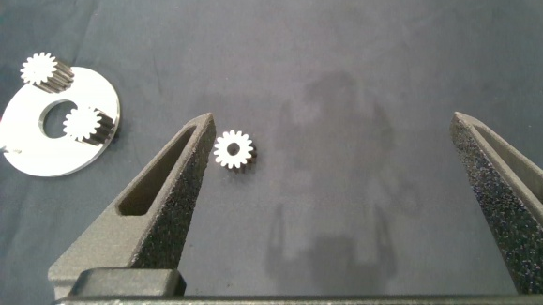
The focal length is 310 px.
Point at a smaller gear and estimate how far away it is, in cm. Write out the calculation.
Position in the image: (234, 149)
Edge pixels: (231, 168), (236, 132)
Size in the image = √((236 − 231)² + (168 − 132)²) = 36 px
Real size ≈ 3.9 cm
Distance from the camera = focal length × real size / size in the image = 310 × 3.9 / 36 = 33.6 cm
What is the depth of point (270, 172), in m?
0.347
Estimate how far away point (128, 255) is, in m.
0.067
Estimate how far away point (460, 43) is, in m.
0.386
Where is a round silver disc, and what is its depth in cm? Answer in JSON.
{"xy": [44, 156], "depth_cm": 35.0}
